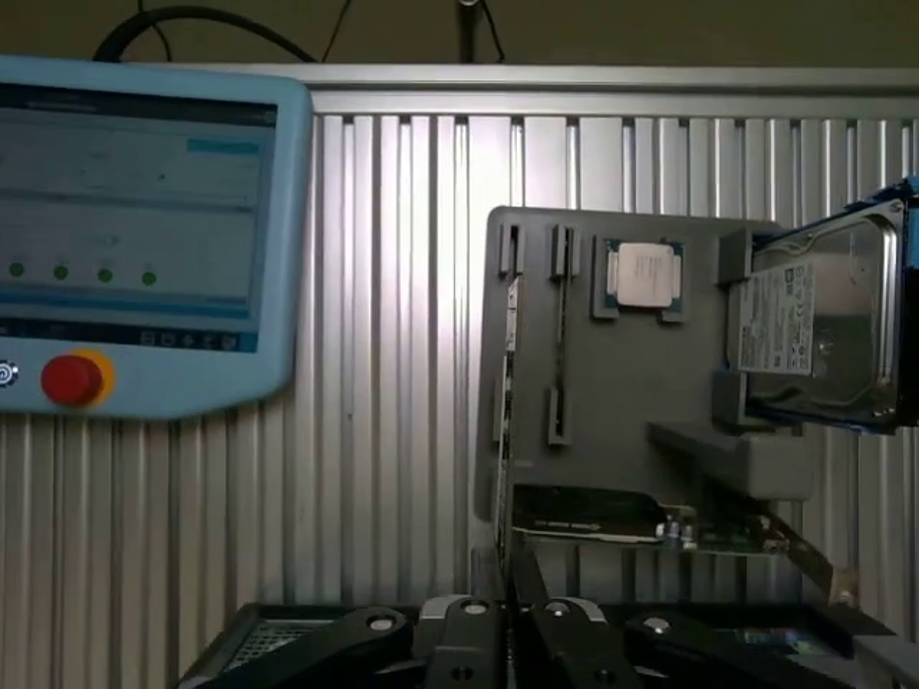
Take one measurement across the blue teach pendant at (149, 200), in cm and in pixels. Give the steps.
True size ≈ 22.6 cm
Opposite edges: (139, 416), (156, 69)
Size in the image = √((156 - 139)² + (416 - 69)²) = 347 px
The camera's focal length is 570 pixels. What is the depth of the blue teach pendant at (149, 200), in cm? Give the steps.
Distance = focal length × true size / size in the image = 570 × 22.6 / 347 = 37.1 cm
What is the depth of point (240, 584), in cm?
39.2
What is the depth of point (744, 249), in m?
0.355
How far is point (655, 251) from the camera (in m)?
0.378
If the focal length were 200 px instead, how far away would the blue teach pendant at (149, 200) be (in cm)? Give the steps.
Distance = focal length × true size / size in the image = 200 × 22.6 / 347 = 13.0 cm
